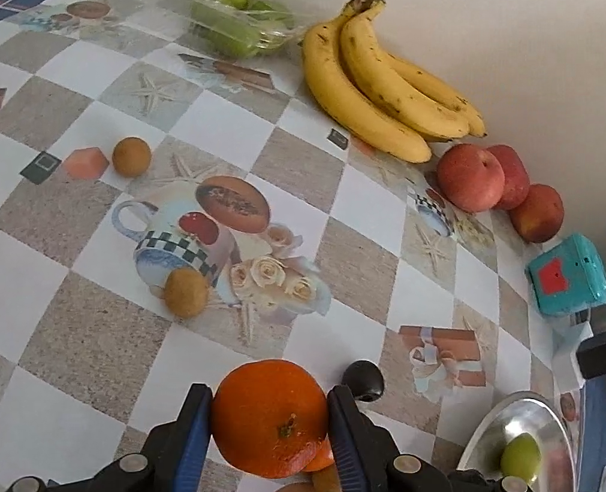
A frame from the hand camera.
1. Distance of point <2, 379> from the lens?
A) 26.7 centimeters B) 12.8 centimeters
B)
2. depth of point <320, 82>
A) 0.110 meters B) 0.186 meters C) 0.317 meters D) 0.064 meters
C)
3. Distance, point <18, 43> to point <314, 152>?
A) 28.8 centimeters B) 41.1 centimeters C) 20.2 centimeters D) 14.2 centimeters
A)
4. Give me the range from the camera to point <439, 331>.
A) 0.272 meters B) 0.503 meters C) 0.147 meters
A)
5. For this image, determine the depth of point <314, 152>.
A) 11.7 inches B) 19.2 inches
A)
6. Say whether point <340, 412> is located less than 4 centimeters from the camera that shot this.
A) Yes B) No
B)
